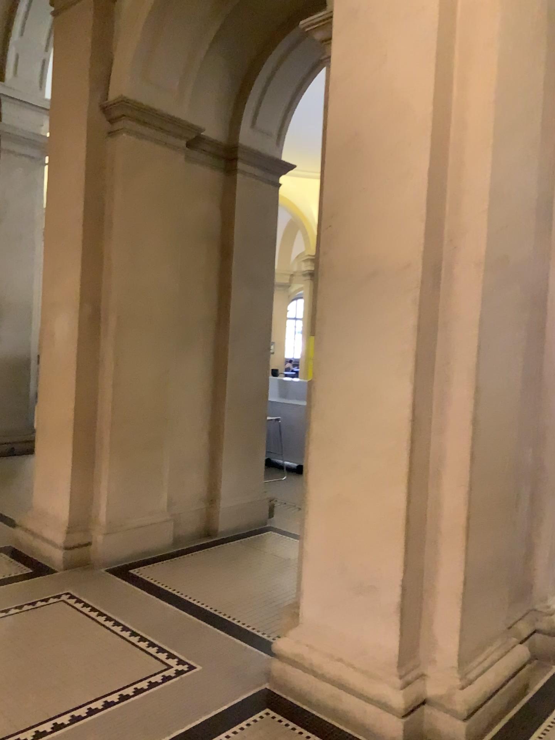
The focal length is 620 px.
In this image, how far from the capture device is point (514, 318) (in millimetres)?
2838

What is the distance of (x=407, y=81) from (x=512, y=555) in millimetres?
2342

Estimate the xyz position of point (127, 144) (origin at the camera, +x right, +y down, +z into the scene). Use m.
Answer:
(-1.05, -1.53, 4.37)

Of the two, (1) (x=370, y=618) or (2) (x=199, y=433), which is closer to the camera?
(1) (x=370, y=618)

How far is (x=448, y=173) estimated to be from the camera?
2586 mm

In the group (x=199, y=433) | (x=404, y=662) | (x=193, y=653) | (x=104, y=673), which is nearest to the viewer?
(x=404, y=662)

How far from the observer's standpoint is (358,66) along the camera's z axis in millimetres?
2748

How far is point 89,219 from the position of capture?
4.36 meters

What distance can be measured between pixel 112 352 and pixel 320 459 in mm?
2048

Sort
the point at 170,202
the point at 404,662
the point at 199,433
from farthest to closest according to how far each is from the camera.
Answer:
1. the point at 199,433
2. the point at 170,202
3. the point at 404,662

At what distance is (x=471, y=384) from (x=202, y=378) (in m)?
2.81

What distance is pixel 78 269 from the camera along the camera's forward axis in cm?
433

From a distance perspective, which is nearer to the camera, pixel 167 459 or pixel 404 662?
pixel 404 662

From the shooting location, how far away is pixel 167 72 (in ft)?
14.4

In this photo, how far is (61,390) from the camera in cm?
434

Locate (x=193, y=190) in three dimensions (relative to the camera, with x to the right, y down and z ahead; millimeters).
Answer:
(-650, -1345, 4863)

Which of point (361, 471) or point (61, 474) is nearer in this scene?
point (361, 471)

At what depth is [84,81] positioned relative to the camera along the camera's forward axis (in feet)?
14.4

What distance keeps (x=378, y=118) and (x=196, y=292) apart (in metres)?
2.58

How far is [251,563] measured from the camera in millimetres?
4430

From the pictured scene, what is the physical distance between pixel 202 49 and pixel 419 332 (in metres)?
3.16

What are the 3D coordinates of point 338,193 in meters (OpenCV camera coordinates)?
(0.28, -0.76, 2.81)

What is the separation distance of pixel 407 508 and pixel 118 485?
8.02 feet
